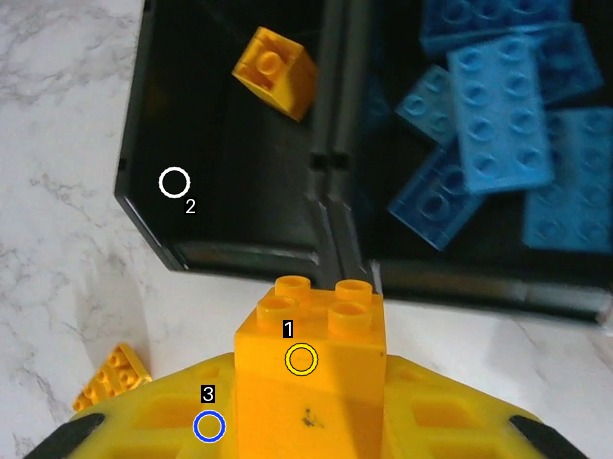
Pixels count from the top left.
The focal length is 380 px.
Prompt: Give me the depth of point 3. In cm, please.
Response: 6.0

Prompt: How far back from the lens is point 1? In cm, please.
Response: 7.1

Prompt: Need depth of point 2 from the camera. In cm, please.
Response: 22.5

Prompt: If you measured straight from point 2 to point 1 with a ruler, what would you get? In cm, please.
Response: 18.1

